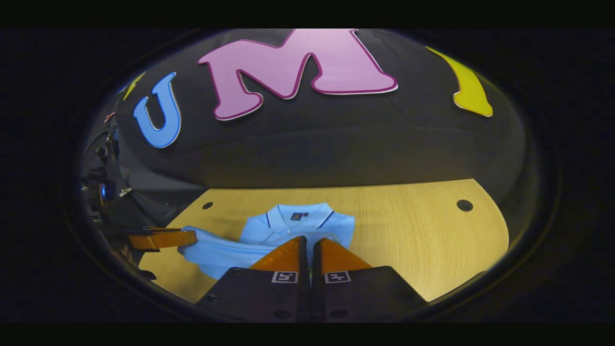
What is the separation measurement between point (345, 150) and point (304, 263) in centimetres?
33.5

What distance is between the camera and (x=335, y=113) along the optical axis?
31.5 centimetres

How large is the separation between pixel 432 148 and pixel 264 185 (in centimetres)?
56.0

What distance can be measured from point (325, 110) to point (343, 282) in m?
0.346

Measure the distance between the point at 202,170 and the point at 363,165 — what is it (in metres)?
0.588

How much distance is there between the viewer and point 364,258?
0.801 ft

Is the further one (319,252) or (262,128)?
(262,128)

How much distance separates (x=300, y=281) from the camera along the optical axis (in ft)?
0.213

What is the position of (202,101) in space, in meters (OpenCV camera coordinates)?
(-0.310, -0.250, 0.317)

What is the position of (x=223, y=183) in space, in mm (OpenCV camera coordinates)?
(-357, 31, 573)

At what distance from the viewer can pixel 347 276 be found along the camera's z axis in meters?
0.067

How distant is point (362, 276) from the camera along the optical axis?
0.211 ft

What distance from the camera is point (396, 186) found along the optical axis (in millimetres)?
414

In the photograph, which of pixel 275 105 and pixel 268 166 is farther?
pixel 268 166

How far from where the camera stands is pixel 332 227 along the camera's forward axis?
334 mm

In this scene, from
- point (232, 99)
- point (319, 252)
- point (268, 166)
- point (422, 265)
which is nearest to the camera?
point (319, 252)

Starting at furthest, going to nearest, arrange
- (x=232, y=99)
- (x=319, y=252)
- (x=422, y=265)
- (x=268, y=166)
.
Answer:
(x=268, y=166) > (x=232, y=99) > (x=422, y=265) > (x=319, y=252)

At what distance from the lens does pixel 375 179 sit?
423mm

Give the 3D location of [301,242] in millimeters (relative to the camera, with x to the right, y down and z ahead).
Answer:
(-7, 67, 125)

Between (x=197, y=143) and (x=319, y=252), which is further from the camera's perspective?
(x=197, y=143)

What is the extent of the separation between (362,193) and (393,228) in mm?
161

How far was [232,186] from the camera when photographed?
1.937 ft

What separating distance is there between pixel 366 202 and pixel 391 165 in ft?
0.450
